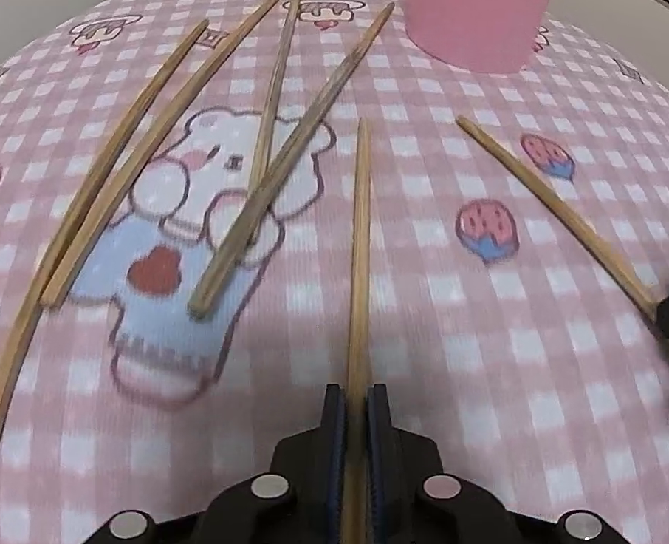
Query: How far does the camera sit from the spot at (1, 391) in inches? Round it. Number only.
Result: 5
Query: i need the depth for the spot at (638, 290)
In inches, please. Round it. Number only.
Result: 6
Query: Depth to the spot at (523, 182), please. In inches, please. Round it. Number only.
Result: 7
Query: What's the z-distance of the spot at (482, 290) from the camera in inches? Round it. Number only.
Result: 6
Query: Tell me how far into the scene the spot at (178, 190) sits, measured from the camera. In inches, please. Round it. Number only.
Result: 7
Query: How much distance separates the camera from the spot at (199, 472) in inches? Round it. Number only.
Result: 4
Query: How far is the spot at (565, 427) from me, looking through this camera in inches? Round it. Number only.
Result: 5
